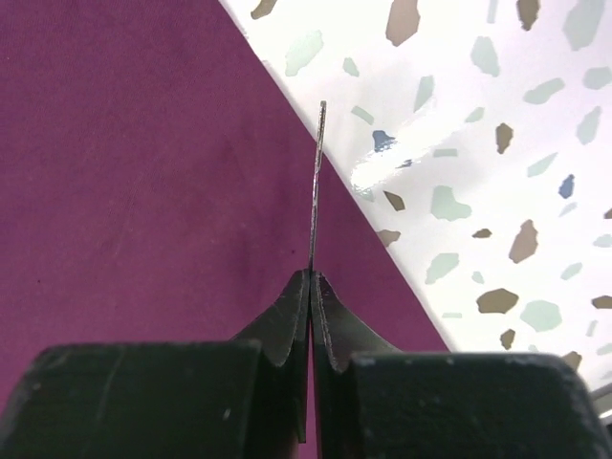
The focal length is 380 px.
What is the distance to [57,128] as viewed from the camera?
16.0 centimetres

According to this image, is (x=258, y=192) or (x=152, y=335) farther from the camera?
(x=152, y=335)

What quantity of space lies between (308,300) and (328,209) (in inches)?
2.79

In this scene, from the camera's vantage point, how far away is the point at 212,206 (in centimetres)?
17.4

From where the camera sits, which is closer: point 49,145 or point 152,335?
point 49,145

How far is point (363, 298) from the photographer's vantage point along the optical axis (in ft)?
0.633

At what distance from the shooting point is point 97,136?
161 mm

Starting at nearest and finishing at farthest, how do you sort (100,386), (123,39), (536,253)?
1. (100,386)
2. (123,39)
3. (536,253)

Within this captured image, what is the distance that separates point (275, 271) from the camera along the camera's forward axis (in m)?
0.186

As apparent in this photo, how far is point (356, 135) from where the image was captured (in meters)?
0.164

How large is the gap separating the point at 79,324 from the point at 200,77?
142mm

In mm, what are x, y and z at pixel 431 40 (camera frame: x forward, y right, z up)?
(150, 48, 79)

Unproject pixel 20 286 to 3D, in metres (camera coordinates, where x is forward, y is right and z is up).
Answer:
(0.188, -0.148, -0.026)

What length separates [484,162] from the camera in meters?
0.170

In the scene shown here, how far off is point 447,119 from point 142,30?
0.130 metres

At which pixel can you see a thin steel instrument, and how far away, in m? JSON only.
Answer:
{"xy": [316, 182], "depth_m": 0.168}

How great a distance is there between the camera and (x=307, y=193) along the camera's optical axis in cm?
17.2

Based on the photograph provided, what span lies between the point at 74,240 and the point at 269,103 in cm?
11.4
